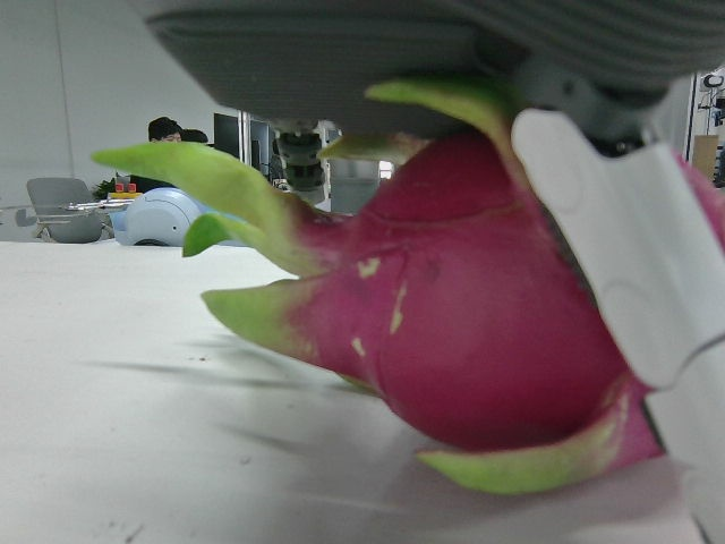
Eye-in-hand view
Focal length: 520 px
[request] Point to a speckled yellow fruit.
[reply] no speckled yellow fruit in this image
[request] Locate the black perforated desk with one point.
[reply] no black perforated desk in view
[request] Given the fruit @ (476, 329) and the spot at pixel (109, 306), return the one farther from the camera.
[reply] spot at pixel (109, 306)
[request] Tell me the distance between the spot at pixel (40, 408) and the spot at pixel (485, 452). (Unit: inches) Just the number.
[reply] 6.5
